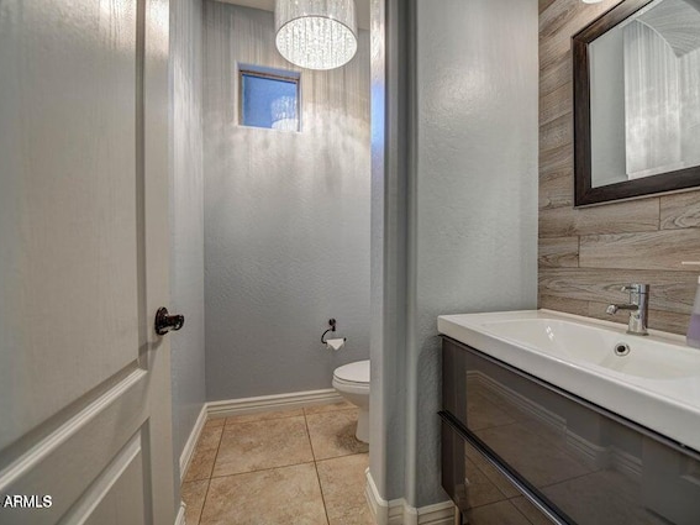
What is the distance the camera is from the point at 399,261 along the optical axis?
124 cm

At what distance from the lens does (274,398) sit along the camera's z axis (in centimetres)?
223

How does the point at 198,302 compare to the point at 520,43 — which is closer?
the point at 520,43

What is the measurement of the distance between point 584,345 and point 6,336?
4.42 ft

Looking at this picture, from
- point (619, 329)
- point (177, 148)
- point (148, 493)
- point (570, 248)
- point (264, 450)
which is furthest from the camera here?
point (264, 450)

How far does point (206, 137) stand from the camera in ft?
6.83

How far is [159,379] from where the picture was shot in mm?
817

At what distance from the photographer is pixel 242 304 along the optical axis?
7.16ft

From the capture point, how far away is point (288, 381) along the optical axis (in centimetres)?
227

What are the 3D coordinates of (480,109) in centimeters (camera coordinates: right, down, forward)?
(54, -63, 125)

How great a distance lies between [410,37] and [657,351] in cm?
132

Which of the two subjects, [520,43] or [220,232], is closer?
[520,43]

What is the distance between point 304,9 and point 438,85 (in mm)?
896

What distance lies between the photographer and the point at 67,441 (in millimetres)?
484

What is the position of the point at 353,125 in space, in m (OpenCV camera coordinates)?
(0.03, -1.05, 2.35)

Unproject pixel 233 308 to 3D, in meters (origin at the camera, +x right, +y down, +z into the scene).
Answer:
(-0.81, 0.32, 2.17)

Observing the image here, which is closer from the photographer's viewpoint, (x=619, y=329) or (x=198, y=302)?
(x=619, y=329)

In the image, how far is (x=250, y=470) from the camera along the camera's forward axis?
1.61m

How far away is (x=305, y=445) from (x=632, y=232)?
6.12ft

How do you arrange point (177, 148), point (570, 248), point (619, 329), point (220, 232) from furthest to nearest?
point (220, 232) → point (177, 148) → point (570, 248) → point (619, 329)

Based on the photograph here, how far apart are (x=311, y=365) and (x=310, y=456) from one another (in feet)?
2.23

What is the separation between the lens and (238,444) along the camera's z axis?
1.83 m

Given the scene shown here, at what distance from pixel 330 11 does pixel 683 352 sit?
1939 mm
